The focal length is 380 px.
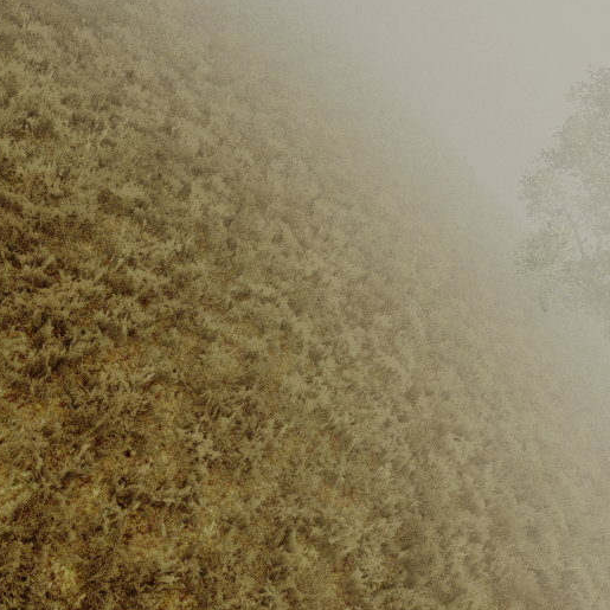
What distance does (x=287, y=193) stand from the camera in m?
8.89

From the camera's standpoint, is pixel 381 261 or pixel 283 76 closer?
pixel 381 261

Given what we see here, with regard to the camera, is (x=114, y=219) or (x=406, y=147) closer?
(x=114, y=219)

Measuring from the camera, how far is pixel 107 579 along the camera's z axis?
10.2ft

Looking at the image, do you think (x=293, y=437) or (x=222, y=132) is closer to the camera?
(x=293, y=437)

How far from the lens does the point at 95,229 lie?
5.44m

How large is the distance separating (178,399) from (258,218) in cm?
424

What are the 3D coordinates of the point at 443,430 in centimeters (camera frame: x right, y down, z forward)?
(263, 234, 720)

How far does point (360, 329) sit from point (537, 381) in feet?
21.5

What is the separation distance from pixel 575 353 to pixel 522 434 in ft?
31.2

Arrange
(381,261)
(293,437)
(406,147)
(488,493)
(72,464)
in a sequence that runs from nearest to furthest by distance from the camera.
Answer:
(72,464), (293,437), (488,493), (381,261), (406,147)

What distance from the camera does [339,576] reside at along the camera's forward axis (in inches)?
185

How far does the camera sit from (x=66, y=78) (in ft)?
22.3

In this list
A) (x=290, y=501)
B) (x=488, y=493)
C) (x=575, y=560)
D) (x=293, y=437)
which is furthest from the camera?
(x=575, y=560)

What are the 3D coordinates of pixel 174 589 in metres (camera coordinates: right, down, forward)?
(-1.13, 2.47, 3.58)

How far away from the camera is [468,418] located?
26.1ft

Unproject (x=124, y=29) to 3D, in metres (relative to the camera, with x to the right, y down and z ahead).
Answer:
(-4.37, -6.75, 9.05)

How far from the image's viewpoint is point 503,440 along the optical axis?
27.2ft

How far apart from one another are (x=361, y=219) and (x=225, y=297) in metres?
5.94

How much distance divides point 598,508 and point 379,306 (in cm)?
665

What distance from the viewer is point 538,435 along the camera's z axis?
9162 mm

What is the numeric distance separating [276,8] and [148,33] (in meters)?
20.0
